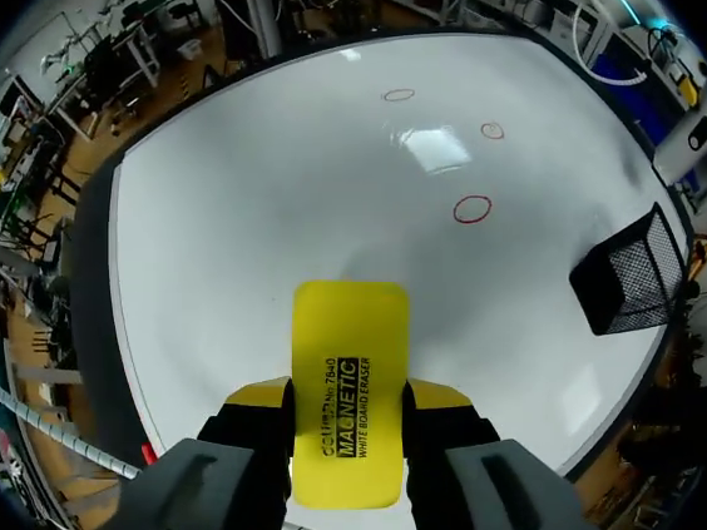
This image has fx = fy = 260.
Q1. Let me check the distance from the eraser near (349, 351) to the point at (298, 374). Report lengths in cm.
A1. It's about 2.1 cm.

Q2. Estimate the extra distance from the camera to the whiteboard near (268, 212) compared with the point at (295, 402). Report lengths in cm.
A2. 12.2 cm, approximately.

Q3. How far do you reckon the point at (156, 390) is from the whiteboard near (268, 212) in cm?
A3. Estimated: 19.2 cm.

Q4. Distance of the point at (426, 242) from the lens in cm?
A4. Approximately 19.7 cm.

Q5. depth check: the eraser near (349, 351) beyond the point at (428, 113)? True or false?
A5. false

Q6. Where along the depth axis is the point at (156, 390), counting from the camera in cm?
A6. Looks like 16.6 cm.

